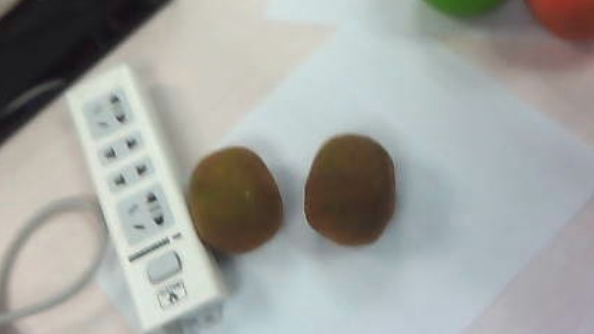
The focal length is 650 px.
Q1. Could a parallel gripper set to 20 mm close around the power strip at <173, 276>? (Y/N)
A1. N.

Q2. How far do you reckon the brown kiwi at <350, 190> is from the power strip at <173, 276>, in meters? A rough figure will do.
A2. 0.13 m.

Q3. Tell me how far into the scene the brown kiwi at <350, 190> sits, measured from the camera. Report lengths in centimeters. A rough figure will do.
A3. 39 cm.

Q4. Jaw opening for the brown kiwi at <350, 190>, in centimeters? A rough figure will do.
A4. 6 cm.

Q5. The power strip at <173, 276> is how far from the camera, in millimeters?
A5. 412 mm.

